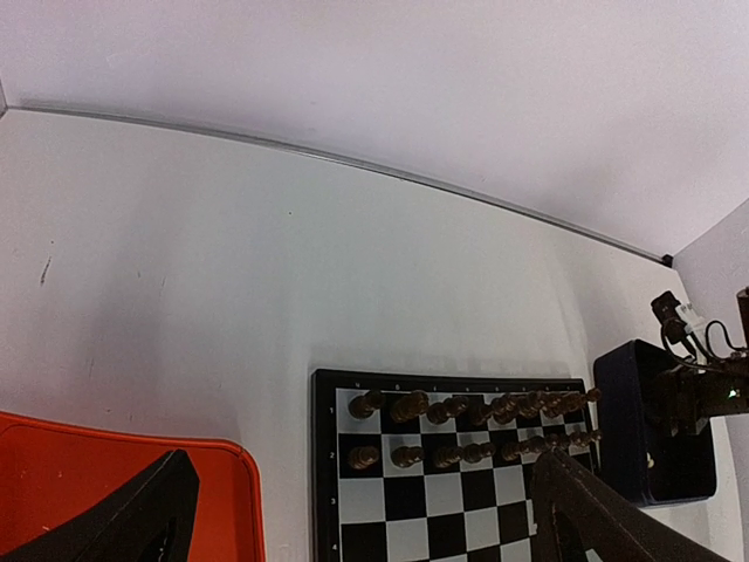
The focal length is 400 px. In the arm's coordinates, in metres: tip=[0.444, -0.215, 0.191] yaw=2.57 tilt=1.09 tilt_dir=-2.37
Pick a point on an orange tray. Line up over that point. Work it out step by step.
Orange tray: pixel (59, 468)
Where the gripper would land: (258, 497)
Error right in the image ≈ -0.137 m
Error up in the image ≈ -0.009 m (as if seen from straight overhead; perspective puts the point's pixel above the landing spot)
Image right, in the arm's axes = (cos(yaw), sin(yaw)) = (cos(2.57), sin(2.57)) = (-0.841, 0.541)
Image up, in the arm's axes = (-sin(yaw), cos(yaw)) = (-0.541, -0.841)
Move = error right × image right + error up × image up = -0.137 × (-0.841, 0.541) + (-0.009) × (-0.541, -0.841) = (0.120, -0.067) m
Target = tip + move = (0.444, -0.215) + (0.120, -0.067) = (0.564, -0.282) m
Distance to move = √(0.120² + (-0.067)²) = 0.137 m
Lined up before moving (within 0.02 m)? 0.137 ≥ 0.02, so no
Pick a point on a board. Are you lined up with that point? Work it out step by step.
Board: pixel (383, 512)
Where the gripper would land: (258, 497)
Error right in the image ≈ 0.083 m
Error up in the image ≈ -0.007 m
Image right, in the arm's axes = (cos(yaw), sin(yaw)) = (cos(2.57), sin(2.57)) = (-0.841, 0.541)
Image up, in the arm's axes = (-sin(yaw), cos(yaw)) = (-0.541, -0.841)
Move = error right × image right + error up × image up = 0.083 × (-0.841, 0.541) + (-0.007) × (-0.541, -0.841) = (-0.066, 0.051) m
Target = tip + move = (0.444, -0.215) + (-0.066, 0.051) = (0.378, -0.164) m
Distance to move = √((-0.066)² + 0.051²) = 0.083 m
Lined up (within 0.02 m)? 0.083 ≥ 0.02, so no
